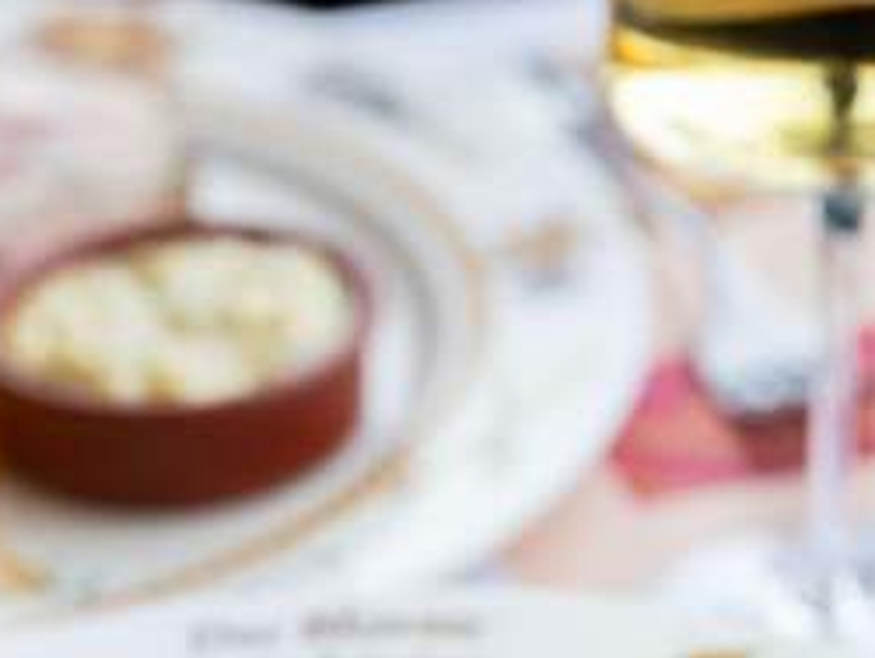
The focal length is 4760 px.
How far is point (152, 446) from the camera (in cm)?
91.2
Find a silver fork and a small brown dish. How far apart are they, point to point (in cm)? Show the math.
Silver fork: at (733, 292), depth: about 98.8 cm
Small brown dish: at (159, 428), depth: about 90.9 cm
Gap in the image plane: about 12.0 cm
Depth gap = 98.8 - 90.9 = 7.9 cm
Distance = sqrt(gap in the image plane^2 + depth gap^2) = sqrt(12.0^2 + 7.9^2) = 14.4 cm
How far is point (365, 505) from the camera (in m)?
0.901
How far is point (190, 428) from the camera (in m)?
0.909
